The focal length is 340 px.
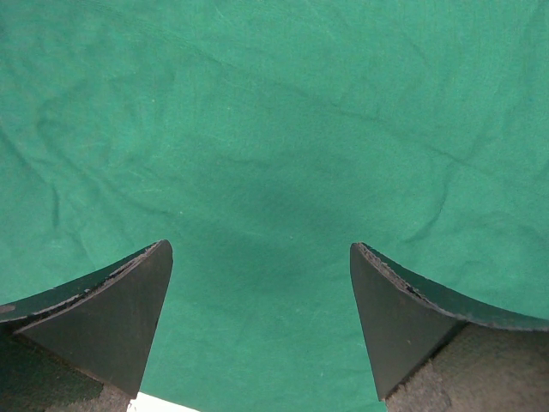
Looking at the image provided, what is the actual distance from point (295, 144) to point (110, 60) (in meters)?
0.158

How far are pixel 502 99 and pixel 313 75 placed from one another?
0.157 metres

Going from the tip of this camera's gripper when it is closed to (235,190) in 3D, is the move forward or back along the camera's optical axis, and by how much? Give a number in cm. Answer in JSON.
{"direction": "forward", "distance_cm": 12.8}

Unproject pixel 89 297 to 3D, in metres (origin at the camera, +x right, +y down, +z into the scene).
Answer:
(-0.046, 0.022, 0.085)

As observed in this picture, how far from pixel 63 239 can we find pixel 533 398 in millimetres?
311

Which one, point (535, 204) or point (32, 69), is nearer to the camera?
point (32, 69)

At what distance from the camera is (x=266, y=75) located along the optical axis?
265 millimetres

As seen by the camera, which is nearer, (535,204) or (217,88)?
(217,88)

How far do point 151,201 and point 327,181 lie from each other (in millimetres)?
145

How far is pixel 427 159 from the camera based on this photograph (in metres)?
0.279

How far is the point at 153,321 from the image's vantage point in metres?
0.127

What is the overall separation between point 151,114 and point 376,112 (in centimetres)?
18.0

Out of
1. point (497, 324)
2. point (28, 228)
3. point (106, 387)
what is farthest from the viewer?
point (28, 228)

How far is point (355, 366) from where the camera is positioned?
1.002 feet

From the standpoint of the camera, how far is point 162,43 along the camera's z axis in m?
0.258

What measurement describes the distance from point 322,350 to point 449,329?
25.7 centimetres

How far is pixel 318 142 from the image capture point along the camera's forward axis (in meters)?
0.274

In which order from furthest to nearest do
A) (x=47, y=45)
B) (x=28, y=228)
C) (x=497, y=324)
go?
(x=28, y=228), (x=47, y=45), (x=497, y=324)

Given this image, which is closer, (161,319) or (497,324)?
(497,324)

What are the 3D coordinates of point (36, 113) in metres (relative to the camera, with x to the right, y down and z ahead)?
(-0.185, -0.075, 0.261)

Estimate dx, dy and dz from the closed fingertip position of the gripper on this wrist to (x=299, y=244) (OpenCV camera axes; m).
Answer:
(0.028, 0.012, 0.136)

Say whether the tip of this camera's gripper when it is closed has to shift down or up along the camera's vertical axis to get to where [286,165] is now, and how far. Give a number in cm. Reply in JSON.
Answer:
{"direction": "up", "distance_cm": 5.3}

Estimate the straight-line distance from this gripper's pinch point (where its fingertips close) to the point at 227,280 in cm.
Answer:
14.9

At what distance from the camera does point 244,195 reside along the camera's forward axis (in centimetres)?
27.8

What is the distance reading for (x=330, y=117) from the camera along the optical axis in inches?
10.68

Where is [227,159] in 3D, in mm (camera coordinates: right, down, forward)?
(-36, -41, 273)

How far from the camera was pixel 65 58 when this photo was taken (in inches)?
10.08
